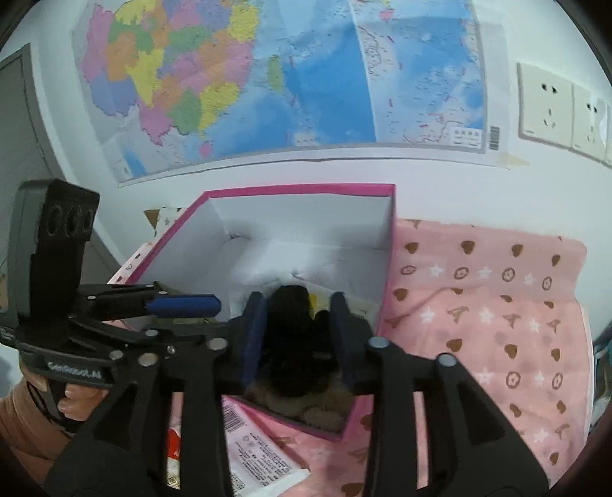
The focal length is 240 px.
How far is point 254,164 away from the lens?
1.118ft

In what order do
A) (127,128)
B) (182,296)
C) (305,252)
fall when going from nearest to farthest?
(182,296) → (305,252) → (127,128)

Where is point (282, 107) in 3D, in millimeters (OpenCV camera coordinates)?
(-18, -163, 257)

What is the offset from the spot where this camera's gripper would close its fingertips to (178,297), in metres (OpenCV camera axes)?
(-0.092, 0.008, 0.032)

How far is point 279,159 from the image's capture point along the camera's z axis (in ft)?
1.04

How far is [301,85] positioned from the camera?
229 millimetres

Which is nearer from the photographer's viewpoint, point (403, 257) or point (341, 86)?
point (341, 86)

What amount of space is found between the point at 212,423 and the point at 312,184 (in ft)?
0.86

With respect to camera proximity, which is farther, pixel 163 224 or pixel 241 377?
pixel 163 224

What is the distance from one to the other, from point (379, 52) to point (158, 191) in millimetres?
553

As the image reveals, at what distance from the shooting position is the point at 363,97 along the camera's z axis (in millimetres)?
212

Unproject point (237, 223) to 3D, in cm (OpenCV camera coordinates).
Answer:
(-9.9, -2.9, 38.5)

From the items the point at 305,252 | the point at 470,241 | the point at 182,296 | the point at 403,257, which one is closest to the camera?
the point at 182,296

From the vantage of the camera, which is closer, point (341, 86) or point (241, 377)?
point (241, 377)

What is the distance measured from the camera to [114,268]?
1185 mm

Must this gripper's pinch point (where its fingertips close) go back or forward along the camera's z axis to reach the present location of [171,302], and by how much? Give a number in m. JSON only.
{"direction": "forward", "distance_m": 0.028}

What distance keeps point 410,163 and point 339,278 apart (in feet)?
0.55

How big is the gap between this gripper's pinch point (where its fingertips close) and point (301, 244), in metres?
0.23

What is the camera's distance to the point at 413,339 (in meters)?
0.21

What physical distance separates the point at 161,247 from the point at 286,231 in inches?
7.34

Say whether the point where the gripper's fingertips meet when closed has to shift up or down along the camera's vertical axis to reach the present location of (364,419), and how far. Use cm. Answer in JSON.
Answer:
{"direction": "down", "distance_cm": 13.2}

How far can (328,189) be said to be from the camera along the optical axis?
27.2 cm

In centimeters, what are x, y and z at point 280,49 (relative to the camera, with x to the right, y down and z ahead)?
(-1.9, -21.8, 20.4)

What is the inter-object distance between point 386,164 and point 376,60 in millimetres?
125

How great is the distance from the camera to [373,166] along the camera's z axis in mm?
267

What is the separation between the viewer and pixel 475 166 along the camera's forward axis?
20.2 centimetres

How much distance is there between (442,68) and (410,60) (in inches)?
1.33
